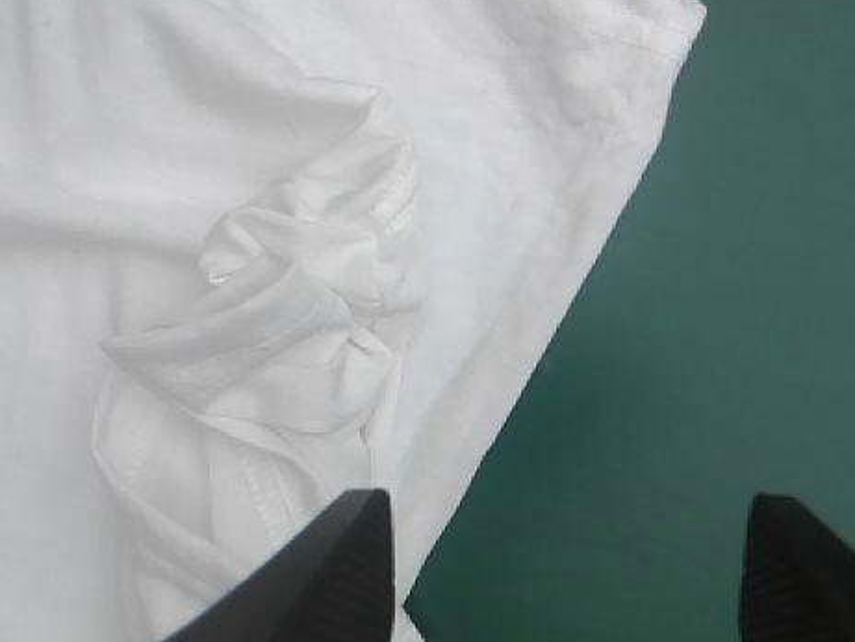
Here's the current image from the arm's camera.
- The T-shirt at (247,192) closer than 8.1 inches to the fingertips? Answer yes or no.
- Yes.
